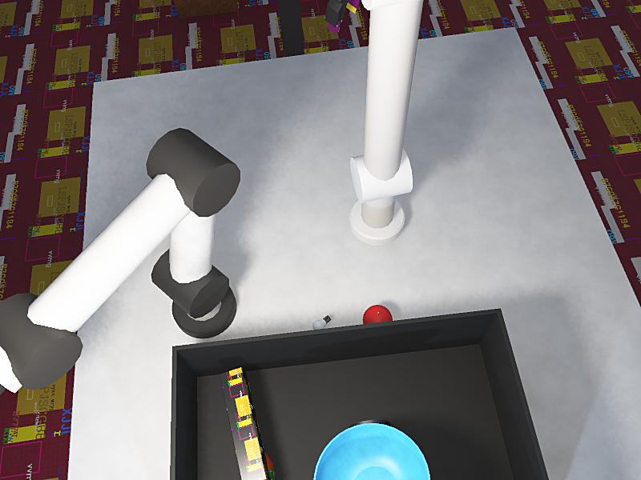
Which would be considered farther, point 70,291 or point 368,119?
point 368,119

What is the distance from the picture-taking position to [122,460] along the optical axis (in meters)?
1.132

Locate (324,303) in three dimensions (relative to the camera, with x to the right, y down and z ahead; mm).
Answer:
(8, 138, 1277)

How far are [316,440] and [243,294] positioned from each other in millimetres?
350

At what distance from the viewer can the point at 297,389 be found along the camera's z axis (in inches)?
46.60

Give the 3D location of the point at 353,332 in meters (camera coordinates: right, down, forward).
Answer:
(0.061, 0.169, 1.078)

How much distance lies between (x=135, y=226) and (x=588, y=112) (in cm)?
212.4

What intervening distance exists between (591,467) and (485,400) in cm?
21.8

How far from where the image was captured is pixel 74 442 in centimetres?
115.1

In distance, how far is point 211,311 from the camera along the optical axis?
3.984ft

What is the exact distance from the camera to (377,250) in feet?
4.383

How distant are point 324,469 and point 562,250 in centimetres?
72.8

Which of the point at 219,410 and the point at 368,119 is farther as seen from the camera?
the point at 219,410

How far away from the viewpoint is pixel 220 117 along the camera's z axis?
155.1 cm

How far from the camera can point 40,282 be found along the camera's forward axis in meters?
2.136

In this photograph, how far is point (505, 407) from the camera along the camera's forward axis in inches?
42.84

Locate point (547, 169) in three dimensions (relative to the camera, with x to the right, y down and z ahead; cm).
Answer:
(55.1, -17.2, 142.9)

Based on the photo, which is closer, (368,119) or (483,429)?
(368,119)

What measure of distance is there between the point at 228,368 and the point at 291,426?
0.550ft

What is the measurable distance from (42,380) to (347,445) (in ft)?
1.640

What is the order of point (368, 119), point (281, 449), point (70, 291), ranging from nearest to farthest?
point (70, 291)
point (368, 119)
point (281, 449)

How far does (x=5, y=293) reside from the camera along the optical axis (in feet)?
6.950

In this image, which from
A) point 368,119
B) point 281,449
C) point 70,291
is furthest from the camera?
point 281,449
